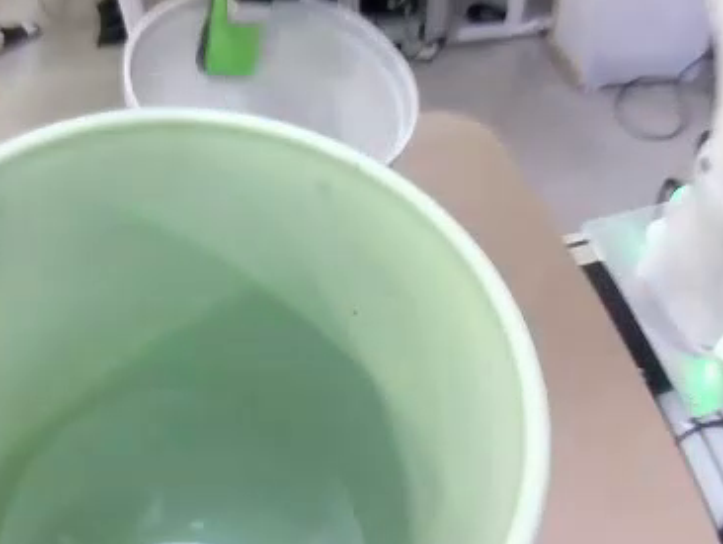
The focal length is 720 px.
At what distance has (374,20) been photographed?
81.11 inches

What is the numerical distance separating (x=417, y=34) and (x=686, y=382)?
1.710 meters

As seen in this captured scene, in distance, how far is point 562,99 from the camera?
2.063m

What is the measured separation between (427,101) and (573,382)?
5.452 ft

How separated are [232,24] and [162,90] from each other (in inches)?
1.57

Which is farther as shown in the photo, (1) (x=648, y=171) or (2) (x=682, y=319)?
(1) (x=648, y=171)

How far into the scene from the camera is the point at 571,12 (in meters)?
2.021

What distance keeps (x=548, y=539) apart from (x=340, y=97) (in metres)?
0.281

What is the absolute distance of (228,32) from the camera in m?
0.282

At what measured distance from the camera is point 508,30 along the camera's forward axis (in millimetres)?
2250

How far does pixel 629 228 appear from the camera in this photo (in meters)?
0.728

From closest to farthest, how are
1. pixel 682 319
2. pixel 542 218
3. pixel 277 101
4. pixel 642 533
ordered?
pixel 277 101 < pixel 642 533 < pixel 542 218 < pixel 682 319

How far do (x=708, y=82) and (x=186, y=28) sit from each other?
232.9cm

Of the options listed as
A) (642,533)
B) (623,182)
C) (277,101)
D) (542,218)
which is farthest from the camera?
(623,182)

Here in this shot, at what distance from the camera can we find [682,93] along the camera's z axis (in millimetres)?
2132

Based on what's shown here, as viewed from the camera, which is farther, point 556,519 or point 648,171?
point 648,171

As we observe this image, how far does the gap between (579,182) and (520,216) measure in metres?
1.383

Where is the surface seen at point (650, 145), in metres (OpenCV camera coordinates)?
(0.849, -0.368, 1.962)

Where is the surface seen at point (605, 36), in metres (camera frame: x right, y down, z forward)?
(0.731, -0.685, 1.961)

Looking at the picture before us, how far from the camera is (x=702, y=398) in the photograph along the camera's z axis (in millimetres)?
616

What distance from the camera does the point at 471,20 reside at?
226.7 centimetres

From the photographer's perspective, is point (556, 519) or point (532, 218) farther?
point (532, 218)

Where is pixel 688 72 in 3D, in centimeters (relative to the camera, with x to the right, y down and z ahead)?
(109.3, -65.5, 214.9)
